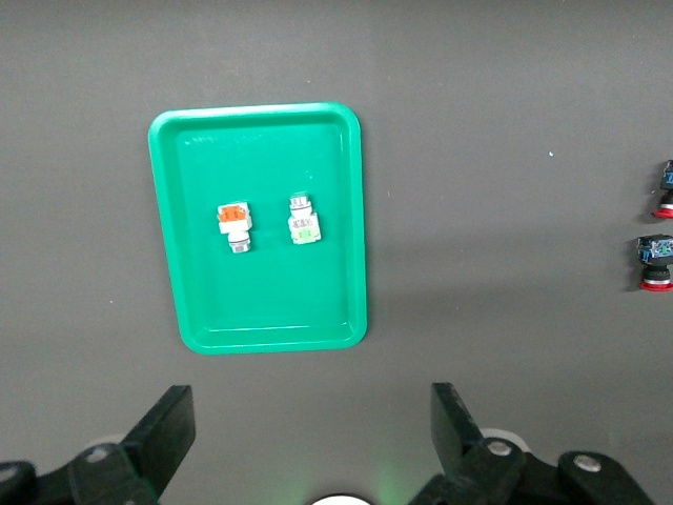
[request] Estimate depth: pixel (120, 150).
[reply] 533 millimeters.
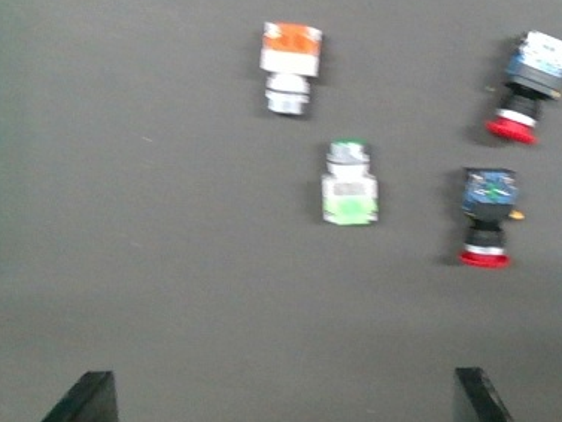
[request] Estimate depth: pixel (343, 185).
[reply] 431 millimeters.
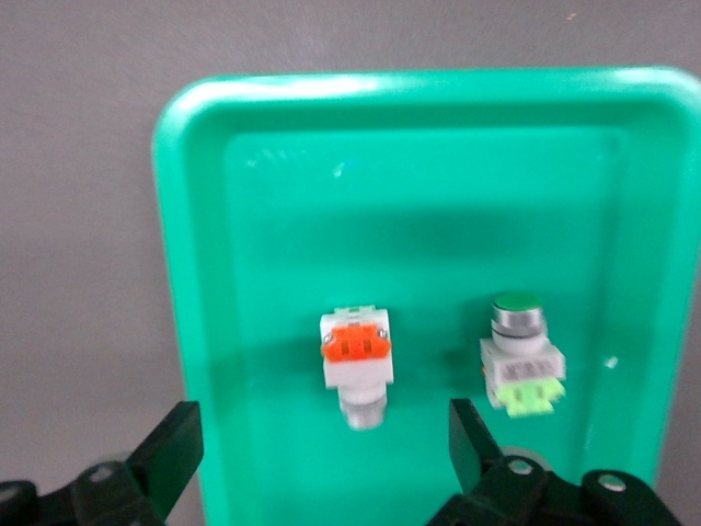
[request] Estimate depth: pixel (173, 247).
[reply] 208 millimeters.
